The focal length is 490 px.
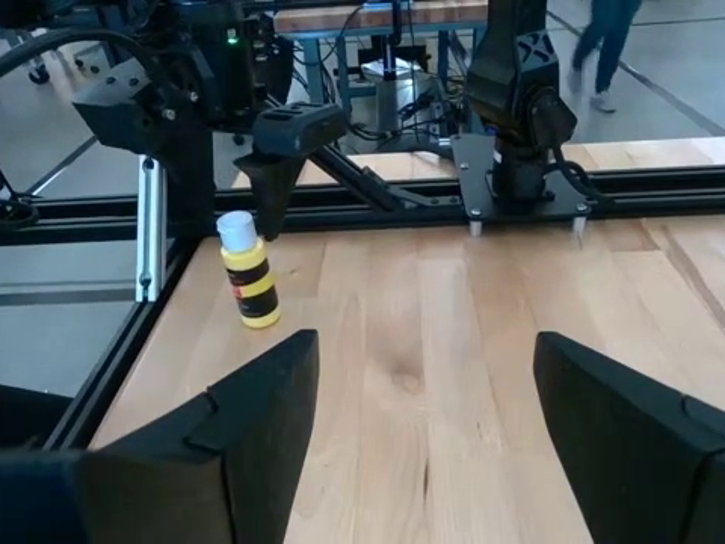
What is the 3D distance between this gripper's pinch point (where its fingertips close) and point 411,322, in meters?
0.308

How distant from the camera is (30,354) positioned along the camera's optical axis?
65.13 inches

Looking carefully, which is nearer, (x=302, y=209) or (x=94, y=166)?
(x=302, y=209)

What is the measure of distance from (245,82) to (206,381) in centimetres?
22.2

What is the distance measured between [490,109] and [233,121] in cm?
24.3

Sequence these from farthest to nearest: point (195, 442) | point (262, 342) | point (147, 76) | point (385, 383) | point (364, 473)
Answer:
point (262, 342) → point (385, 383) → point (364, 473) → point (147, 76) → point (195, 442)

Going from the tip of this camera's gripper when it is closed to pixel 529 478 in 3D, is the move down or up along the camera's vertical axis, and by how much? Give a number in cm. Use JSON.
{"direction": "down", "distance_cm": 10.8}

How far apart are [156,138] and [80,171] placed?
291.7 centimetres

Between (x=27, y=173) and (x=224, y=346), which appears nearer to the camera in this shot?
(x=224, y=346)

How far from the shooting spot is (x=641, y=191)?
53.1cm

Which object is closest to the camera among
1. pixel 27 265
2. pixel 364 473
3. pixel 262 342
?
pixel 364 473

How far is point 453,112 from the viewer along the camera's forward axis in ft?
7.633

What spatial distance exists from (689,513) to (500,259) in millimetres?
424

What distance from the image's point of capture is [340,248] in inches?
20.07

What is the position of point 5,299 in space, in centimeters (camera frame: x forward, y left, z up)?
(190.6, 134.5, -10.5)

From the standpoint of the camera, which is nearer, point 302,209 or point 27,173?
point 302,209

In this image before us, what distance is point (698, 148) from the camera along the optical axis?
0.605m

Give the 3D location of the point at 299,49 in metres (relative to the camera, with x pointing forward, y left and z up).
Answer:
(1.719, 0.217, 0.780)

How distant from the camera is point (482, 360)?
373 millimetres

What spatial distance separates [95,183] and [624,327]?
2.818 metres

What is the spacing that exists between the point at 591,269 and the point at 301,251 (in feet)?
0.931

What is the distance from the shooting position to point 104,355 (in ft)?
1.357

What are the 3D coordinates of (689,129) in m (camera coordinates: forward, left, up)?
(2.568, -1.785, 0.779)

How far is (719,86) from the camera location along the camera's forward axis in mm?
2988

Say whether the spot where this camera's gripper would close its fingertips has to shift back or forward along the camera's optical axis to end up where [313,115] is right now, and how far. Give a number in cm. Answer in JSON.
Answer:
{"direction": "forward", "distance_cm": 19.5}

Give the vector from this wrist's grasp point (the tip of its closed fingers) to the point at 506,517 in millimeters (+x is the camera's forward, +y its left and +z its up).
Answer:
(170, -67, -124)

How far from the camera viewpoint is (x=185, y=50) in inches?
11.57
